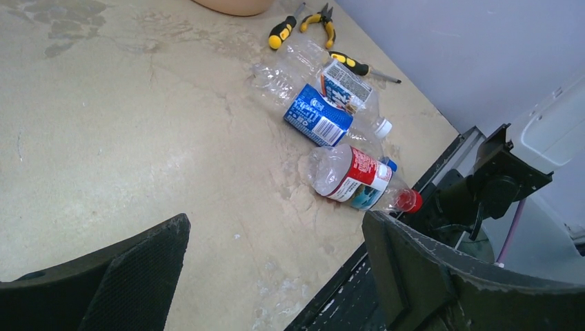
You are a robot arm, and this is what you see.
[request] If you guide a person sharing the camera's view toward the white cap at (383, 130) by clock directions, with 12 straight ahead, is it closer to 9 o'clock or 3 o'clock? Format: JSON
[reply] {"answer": "3 o'clock"}
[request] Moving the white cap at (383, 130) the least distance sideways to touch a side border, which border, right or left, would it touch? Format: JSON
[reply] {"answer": "right"}
